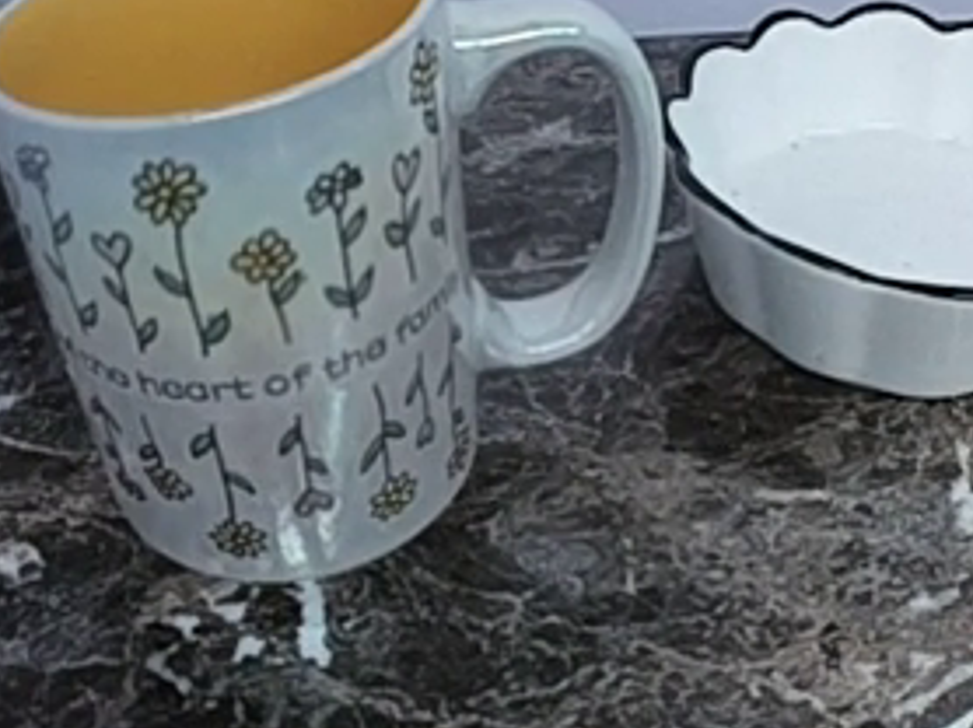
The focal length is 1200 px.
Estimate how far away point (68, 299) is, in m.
0.215
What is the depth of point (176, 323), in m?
0.204
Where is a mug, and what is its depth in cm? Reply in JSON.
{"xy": [190, 183], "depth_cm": 18.8}
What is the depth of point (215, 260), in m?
0.196
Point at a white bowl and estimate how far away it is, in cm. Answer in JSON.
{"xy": [929, 201], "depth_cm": 31.2}
